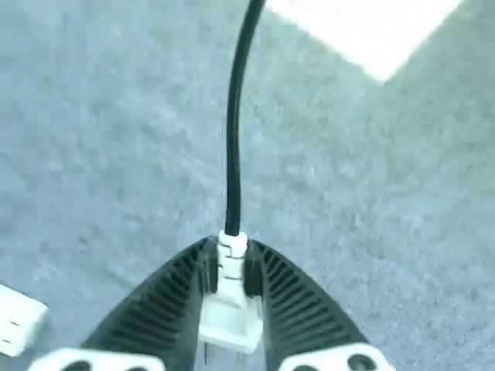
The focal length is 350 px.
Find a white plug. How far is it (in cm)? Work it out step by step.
Location: (230, 325)
Endpoints: (228, 348), (243, 233)
Apparent span = sqrt((243 - 228)^2 + (348 - 233)^2) = 116 px
True span ≈ 4.1 cm
Depth = focal length * true span / apparent span = 350 * 4.1 / 116 = 12.4 cm
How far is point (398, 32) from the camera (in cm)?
23.4
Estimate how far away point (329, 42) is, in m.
0.229
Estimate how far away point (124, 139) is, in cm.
22.1
